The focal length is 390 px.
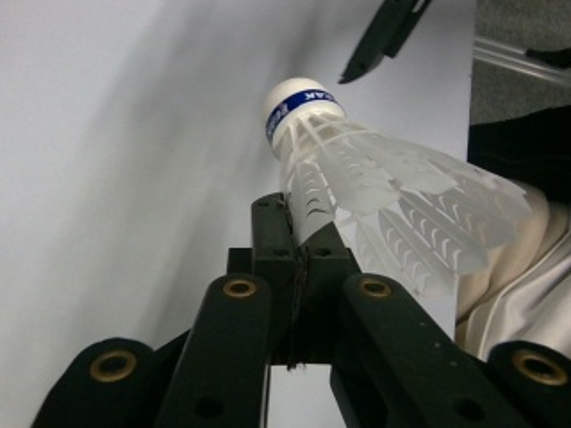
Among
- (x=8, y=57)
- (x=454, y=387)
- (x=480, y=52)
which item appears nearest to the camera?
(x=454, y=387)

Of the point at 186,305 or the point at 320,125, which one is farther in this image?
the point at 186,305

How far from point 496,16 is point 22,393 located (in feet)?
5.04

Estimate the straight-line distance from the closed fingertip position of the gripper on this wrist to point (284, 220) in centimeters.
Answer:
1.8

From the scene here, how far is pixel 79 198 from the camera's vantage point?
0.22 metres

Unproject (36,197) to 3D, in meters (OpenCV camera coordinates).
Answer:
(-0.146, -0.010, 0.213)

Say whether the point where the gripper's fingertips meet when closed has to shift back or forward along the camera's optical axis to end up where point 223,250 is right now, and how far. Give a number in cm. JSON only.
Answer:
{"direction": "forward", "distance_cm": 10.6}

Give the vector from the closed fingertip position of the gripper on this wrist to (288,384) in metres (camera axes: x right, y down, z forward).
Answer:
(0.003, 0.079, 0.084)

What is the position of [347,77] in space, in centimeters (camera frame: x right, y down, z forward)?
(2.6, -5.9, 17.2)

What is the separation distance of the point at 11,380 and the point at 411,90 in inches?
12.02

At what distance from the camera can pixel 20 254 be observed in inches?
7.86

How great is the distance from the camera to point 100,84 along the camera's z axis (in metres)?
0.25

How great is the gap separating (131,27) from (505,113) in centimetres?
113.7

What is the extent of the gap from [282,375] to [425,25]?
11.25 inches

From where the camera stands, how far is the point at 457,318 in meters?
0.31

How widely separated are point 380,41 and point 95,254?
0.18 metres

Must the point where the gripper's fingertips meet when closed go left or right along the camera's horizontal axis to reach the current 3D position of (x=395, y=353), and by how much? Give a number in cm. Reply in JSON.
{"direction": "right", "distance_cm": 1.8}

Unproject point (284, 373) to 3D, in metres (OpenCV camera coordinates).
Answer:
(-0.001, 0.082, 0.200)

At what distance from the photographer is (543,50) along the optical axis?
49.59 inches

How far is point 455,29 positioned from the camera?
0.32 m

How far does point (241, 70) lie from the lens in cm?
27.3

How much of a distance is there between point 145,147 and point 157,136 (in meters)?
0.01

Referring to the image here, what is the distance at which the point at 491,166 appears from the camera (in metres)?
0.35

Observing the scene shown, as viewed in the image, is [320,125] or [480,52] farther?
[480,52]

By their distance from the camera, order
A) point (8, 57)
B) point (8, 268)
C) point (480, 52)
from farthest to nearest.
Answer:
point (480, 52) > point (8, 57) > point (8, 268)

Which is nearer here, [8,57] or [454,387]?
[454,387]

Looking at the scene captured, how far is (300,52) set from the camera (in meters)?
0.29
